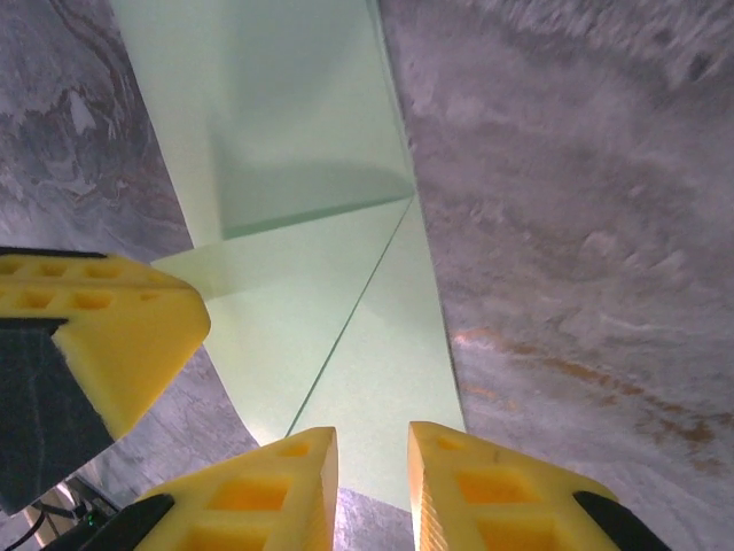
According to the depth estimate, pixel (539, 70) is 79 mm from the camera.
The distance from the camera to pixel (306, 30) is 107 mm.
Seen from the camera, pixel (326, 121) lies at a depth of 113 mm.
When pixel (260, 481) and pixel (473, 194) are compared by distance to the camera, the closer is pixel (260, 481).
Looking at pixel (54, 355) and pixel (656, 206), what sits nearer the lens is pixel (656, 206).
